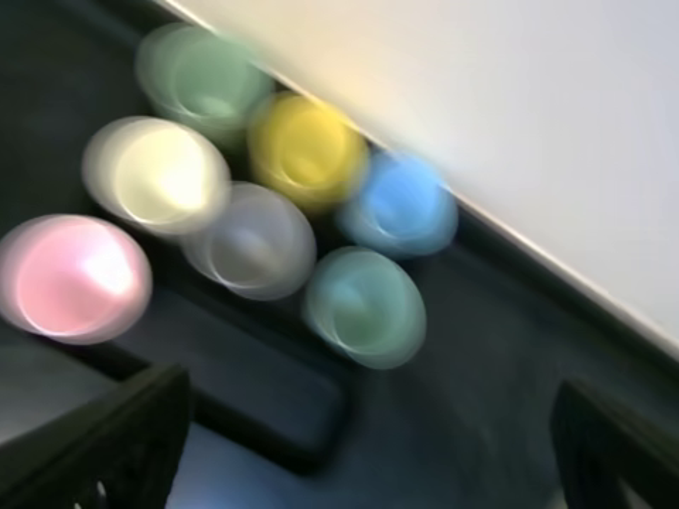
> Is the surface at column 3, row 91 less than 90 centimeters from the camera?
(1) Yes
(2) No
1
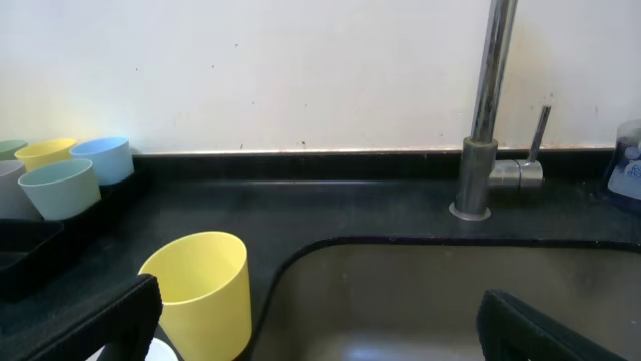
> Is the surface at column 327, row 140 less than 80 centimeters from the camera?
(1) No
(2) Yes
2
